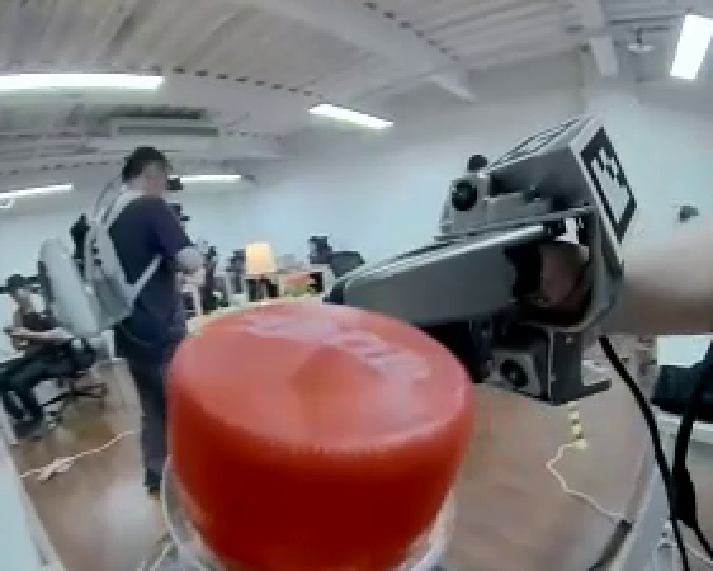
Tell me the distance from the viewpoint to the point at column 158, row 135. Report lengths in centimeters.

399.2 cm

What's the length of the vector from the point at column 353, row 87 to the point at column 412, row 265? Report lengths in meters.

4.893 m

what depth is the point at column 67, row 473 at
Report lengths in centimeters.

163.9 cm

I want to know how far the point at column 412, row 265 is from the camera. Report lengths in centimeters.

16.1 cm

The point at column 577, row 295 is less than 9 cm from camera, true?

no

